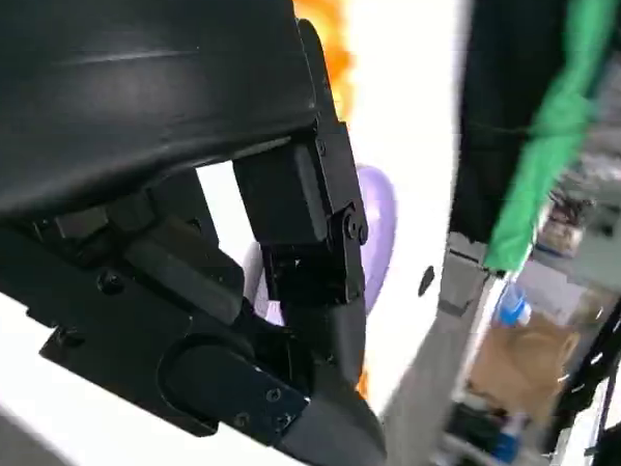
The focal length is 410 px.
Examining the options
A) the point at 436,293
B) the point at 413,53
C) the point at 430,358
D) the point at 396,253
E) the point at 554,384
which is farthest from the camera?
the point at 430,358

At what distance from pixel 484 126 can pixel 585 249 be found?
2.252 feet

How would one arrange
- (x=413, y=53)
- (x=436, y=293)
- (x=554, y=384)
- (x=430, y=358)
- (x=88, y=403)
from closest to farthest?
(x=88, y=403) → (x=413, y=53) → (x=436, y=293) → (x=554, y=384) → (x=430, y=358)

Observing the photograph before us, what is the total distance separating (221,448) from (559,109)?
666 millimetres

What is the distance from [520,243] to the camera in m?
0.806

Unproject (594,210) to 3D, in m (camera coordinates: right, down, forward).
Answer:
(0.868, -0.070, 1.211)

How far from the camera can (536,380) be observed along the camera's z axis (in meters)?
1.153

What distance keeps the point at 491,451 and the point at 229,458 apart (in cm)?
644.0

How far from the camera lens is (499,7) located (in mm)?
584

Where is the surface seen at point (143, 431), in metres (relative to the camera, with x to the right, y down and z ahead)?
(-0.100, 0.119, 0.244)

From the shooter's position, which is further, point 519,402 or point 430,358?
point 430,358

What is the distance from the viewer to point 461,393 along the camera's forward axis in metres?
1.240

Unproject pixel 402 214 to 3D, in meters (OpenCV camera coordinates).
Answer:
(0.110, -0.022, 0.486)

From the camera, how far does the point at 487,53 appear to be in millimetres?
630

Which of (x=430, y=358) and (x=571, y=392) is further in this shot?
(x=571, y=392)

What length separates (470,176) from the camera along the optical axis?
0.770 m

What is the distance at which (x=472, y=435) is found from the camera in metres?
5.678

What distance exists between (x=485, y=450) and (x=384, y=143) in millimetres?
6470

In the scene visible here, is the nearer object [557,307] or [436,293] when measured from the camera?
[436,293]

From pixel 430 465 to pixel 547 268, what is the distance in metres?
3.455

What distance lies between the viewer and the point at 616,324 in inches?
216.78

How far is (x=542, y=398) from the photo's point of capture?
1.134m

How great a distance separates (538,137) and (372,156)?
0.438 meters
